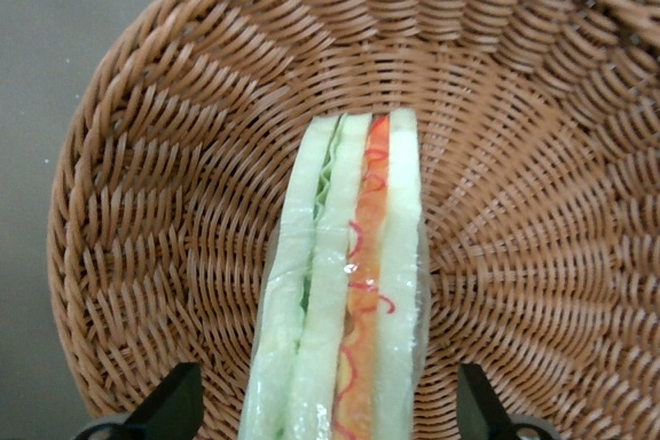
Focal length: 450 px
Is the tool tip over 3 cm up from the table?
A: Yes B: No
A: Yes
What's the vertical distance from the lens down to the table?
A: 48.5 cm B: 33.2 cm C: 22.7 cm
C: 22.7 cm
